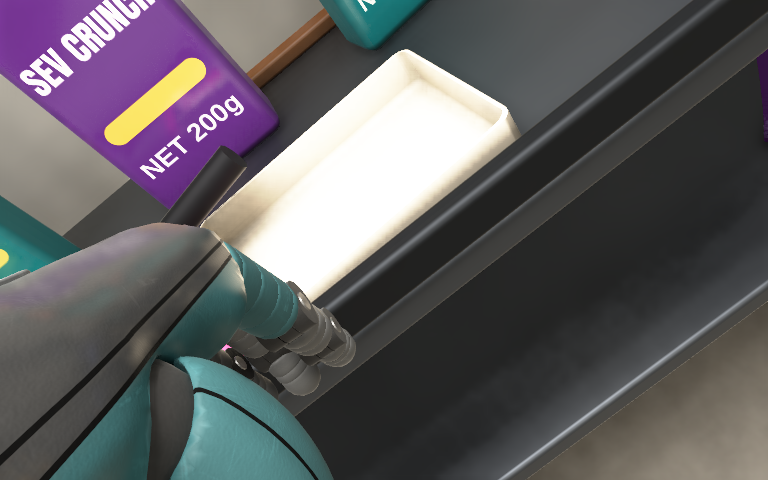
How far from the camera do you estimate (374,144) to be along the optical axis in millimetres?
431

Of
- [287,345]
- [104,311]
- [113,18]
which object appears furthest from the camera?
[113,18]

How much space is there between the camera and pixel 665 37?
11.81 inches

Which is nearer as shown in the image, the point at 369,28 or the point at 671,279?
the point at 369,28

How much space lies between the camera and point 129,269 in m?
0.097

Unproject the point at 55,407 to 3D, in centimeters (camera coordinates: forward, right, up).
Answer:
(6.4, -3.5, -1.8)

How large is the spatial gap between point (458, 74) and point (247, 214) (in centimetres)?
18.6

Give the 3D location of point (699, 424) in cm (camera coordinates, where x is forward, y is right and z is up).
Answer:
(99.8, 52.7, -30.8)

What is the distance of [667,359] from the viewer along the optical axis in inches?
23.21

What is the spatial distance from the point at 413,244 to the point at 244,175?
251 millimetres

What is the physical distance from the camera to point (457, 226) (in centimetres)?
31.4

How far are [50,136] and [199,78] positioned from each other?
287mm

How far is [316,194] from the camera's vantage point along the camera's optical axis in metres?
0.433

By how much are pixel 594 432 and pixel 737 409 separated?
0.766 ft

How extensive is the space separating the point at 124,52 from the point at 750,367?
1.049m

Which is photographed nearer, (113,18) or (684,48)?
(684,48)

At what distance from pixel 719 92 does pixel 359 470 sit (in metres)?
0.636

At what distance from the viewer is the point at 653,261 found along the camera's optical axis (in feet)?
2.153

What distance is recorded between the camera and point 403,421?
27.80 inches

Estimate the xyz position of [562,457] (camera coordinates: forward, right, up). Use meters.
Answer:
(1.084, 0.324, -0.394)

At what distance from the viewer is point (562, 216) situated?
29.88 inches

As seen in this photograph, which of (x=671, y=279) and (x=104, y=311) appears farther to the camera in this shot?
(x=671, y=279)

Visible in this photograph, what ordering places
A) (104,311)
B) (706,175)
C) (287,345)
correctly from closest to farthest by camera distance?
(104,311) → (287,345) → (706,175)
